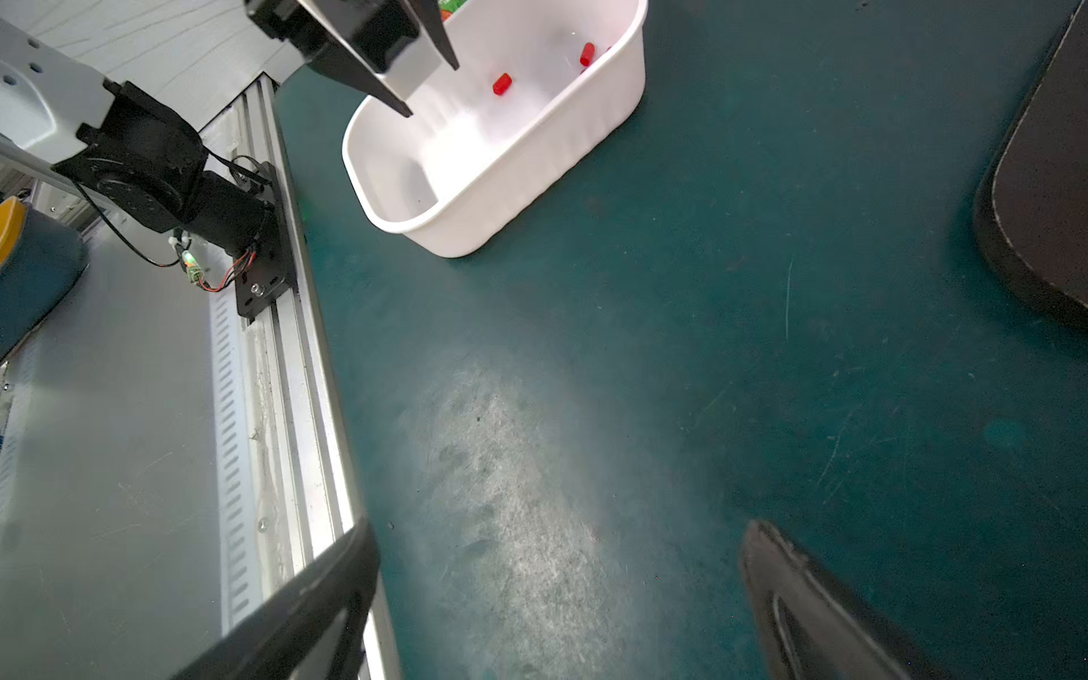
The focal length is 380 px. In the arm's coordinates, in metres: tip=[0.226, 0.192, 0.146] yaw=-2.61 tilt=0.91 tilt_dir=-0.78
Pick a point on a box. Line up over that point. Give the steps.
Box: pixel (529, 176)
Where the gripper would land: (631, 527)
Offset right in the picture ≈ -0.054 m
Offset up in the picture ≈ 0.221 m
Picture right, in the arm's axes = (cos(yaw), sin(yaw)) = (cos(-2.61), sin(-2.61)) = (-0.862, -0.507)
Picture up, in the arm's axes = (-sin(yaw), cos(yaw)) = (0.507, -0.862)
Move = offset right × picture right + offset up × picture up = -0.054 × (-0.862, -0.507) + 0.221 × (0.507, -0.862) = (0.159, -0.163) m
Goal = tip + move = (0.226, 0.192) + (0.159, -0.163) = (0.385, 0.029) m
Length of the move = √(0.159² + (-0.163)²) = 0.228 m
Lined up before moving (within 0.02 m)? 0.228 ≥ 0.02, so no
